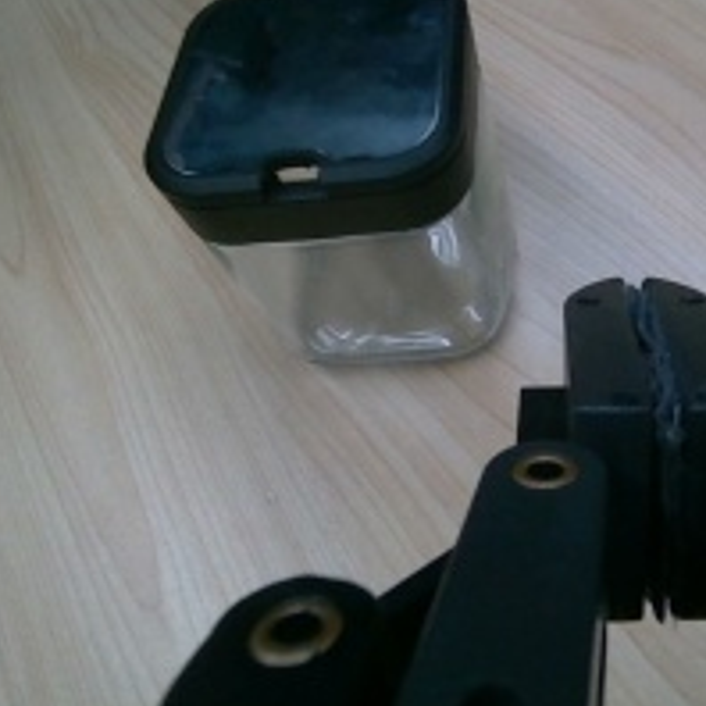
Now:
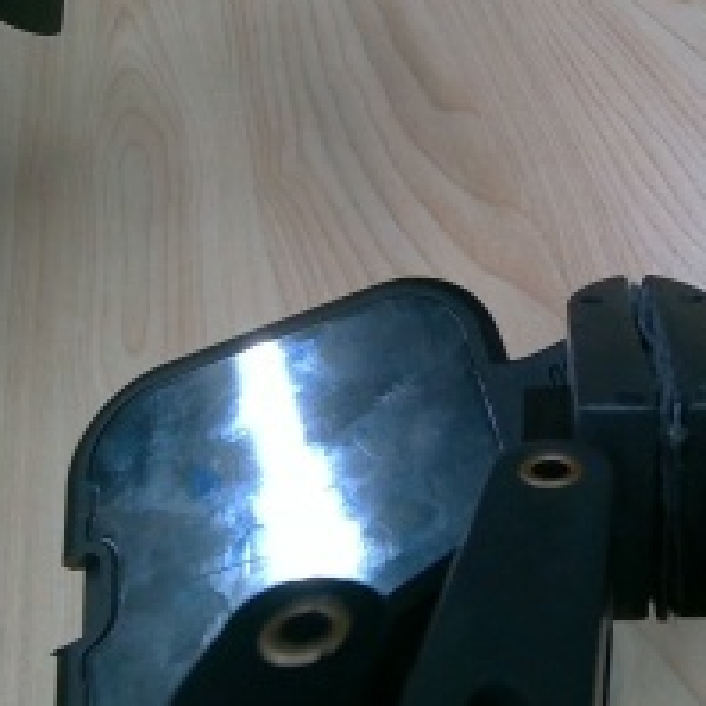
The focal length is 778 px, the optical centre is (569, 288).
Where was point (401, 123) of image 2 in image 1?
[182, 3]
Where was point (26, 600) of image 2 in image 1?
out of view
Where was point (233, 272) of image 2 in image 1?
[60, 125]
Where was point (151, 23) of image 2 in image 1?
out of view
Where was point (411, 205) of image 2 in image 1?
hidden
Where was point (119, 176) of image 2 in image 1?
out of view
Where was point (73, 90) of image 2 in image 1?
out of view
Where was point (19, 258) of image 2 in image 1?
out of view
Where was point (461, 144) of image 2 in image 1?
hidden
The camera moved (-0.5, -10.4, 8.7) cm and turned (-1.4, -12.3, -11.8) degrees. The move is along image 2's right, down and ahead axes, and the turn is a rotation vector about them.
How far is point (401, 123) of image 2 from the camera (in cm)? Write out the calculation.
Same point in image 1: (182, 3)
Lens distortion: small
Without the rotation = (182, 3) rotated by (1.4, 12.3, 11.8) degrees = (431, -50)
Disparity in y = -50 - 123 = -173 px
Pixels from centre = -50 - 288 = -338 px
Depth = (focal length × move down - pixels from centre × move ahead) / disparity = (778 × (-10.4) - (-338) × 8.7) / (-173) = (-8091.2 - (-2940.6)) / (-173) = -5150.6 / (-173) = 29.8 cm
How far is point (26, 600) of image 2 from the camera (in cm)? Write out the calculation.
Same point in image 1: out of view, so can't triangulate
Estimated depth ≈ 20.7 cm
